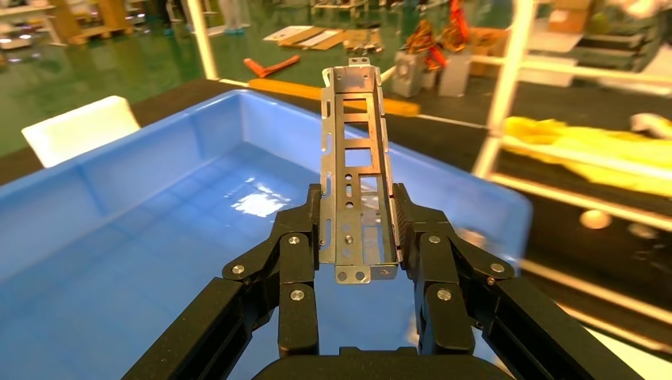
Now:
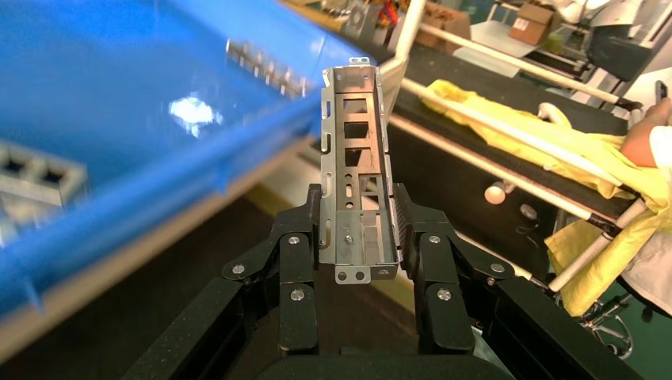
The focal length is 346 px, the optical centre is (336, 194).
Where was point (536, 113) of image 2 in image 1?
[628, 127]
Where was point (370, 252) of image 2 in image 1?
moved
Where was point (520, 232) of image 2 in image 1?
[640, 258]
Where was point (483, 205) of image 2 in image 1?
[583, 232]
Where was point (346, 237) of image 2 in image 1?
moved
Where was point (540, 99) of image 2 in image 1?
[630, 107]
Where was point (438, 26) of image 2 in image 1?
[484, 53]
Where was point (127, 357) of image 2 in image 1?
out of view
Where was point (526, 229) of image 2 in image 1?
[647, 253]
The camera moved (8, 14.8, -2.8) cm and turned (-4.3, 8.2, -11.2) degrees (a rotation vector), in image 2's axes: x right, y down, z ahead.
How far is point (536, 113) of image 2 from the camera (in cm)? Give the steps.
Same point in image 1: (628, 127)
Lens distortion: small
With the camera's turn undone = (628, 127) rotated by (4.3, -8.2, 11.2) degrees = (563, 157)
Shift in y = 157 - 113 = 44 px
Pixels from centre = 157 - 194 = -37 px
Depth = (focal length · move down - pixels from centre · move ahead) / shift = (346 · 14.8 - (-37) · (-2.8)) / 44 = (5120.8 - 103.6) / 44 = 5017.2 / 44 = 114.0 cm
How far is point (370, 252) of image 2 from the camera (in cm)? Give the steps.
Same point in image 1: it moved, so can't triangulate
Depth by eye ≈ 15.2 cm
